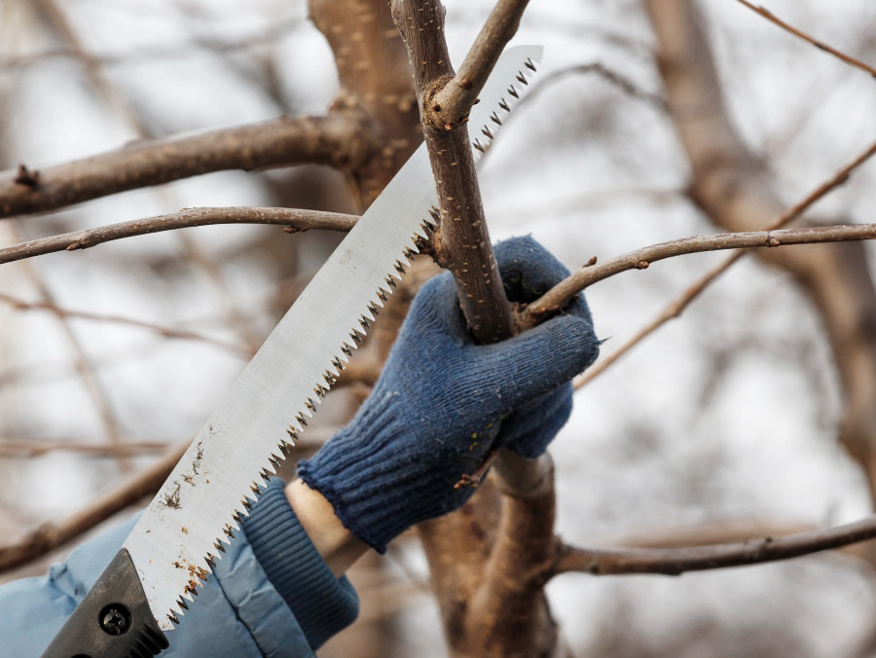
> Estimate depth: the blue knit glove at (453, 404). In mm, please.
625 mm.
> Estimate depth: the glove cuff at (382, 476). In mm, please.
652 mm.
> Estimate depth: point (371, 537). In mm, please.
669 mm.
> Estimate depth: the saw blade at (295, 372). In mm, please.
624 mm.
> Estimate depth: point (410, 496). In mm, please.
657 mm.
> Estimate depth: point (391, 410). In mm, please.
650 mm.
